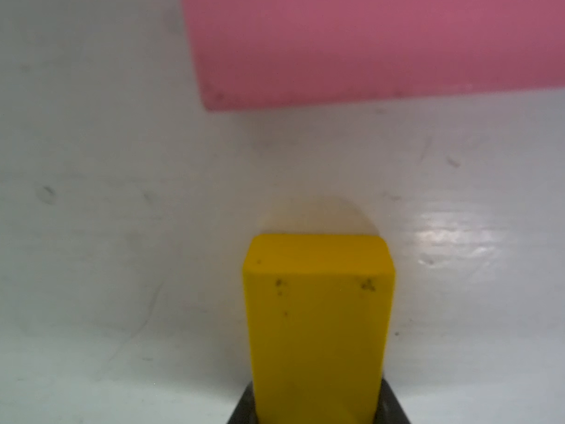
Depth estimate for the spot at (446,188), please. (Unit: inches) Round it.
2 in.
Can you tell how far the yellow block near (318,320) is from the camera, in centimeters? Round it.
6 cm.
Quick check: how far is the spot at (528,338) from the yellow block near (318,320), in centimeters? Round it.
6 cm.
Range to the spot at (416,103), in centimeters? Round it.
5 cm.
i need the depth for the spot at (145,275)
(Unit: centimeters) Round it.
8 cm.
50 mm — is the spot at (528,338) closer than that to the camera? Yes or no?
No.
